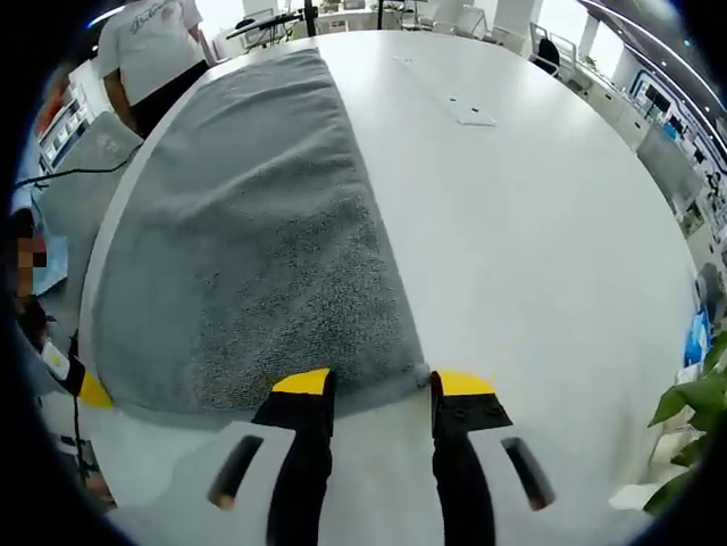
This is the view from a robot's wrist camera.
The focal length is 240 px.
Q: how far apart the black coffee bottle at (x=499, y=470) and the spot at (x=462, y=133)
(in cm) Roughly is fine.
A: not in the image
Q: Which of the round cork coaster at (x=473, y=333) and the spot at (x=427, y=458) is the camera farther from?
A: not found
Q: If I'm looking through this camera, how far away is the spot at (x=345, y=296) (cm)? Roughly is fine.
A: 14 cm
